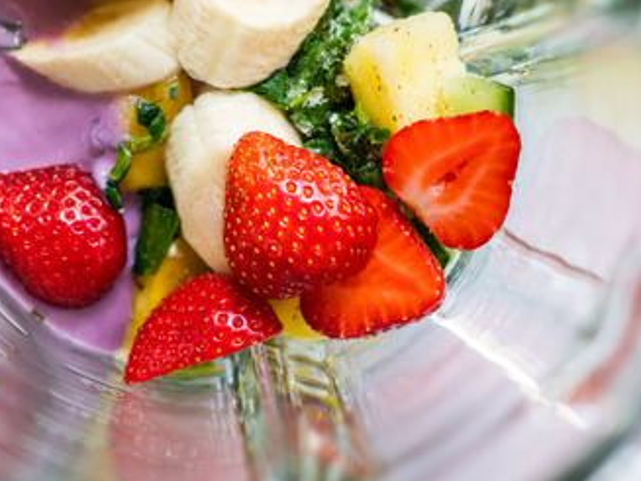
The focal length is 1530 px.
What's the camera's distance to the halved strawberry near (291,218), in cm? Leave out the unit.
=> 24.6
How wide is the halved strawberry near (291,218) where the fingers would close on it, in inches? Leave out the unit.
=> 1.1
